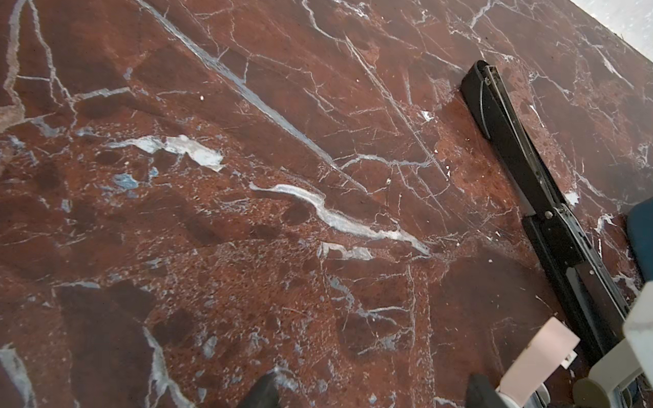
**quick check: the spot at pixel (618, 117) or the small pale-pink plastic stapler near (540, 355) closer to cam?**
The small pale-pink plastic stapler near (540, 355) is nearer.

**the depth at the spot at pixel (378, 108)? Use cm.**
It's 27.1 cm away.

**Is the camera closer to the spot at pixel (353, 78) than to the spot at pixel (11, 13)? True or false?**
false

**The spot at pixel (133, 381) is less than 10 cm from camera, true? True or false?**
false

